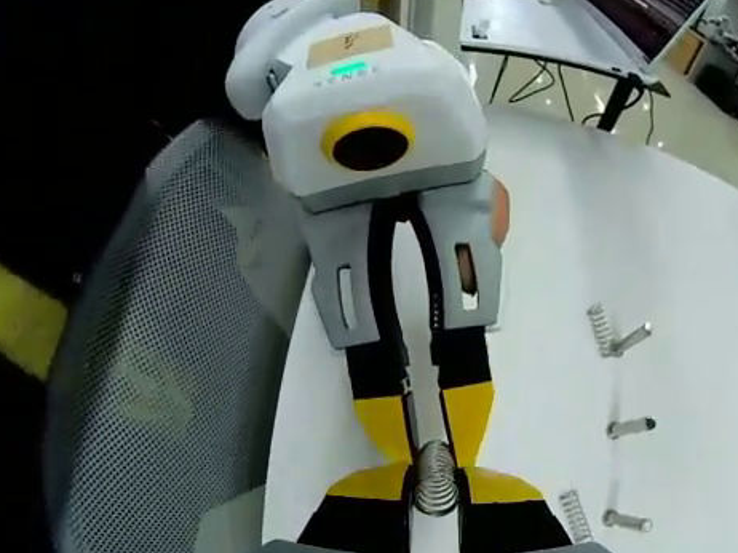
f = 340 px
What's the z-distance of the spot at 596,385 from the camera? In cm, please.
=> 24
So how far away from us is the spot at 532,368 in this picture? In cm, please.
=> 26
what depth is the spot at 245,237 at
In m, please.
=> 0.28
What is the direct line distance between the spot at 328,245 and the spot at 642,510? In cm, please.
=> 34
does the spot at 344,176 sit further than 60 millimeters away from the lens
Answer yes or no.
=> Yes.
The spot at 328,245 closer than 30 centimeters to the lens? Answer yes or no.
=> Yes.
